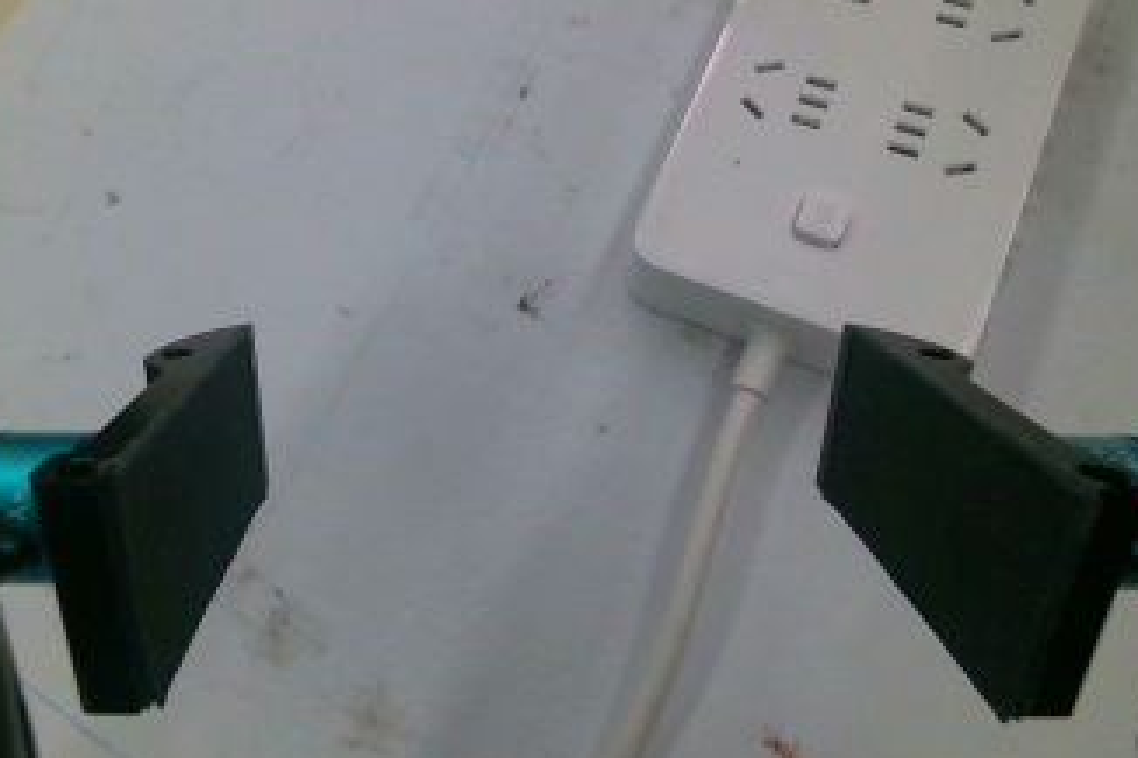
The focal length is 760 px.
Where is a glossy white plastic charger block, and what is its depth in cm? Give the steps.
Pixel: (832, 214)
Edges: (709, 70), (1030, 177)
Apparent span = √((1030 − 709)² + (177 − 70)²) = 338 px
Actual span ≈ 8.4 cm
Depth = focal length × actual span / apparent span = 760 × 8.4 / 338 = 18.9 cm
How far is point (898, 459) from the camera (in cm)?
8.8
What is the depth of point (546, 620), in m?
0.200
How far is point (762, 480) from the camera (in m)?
0.203
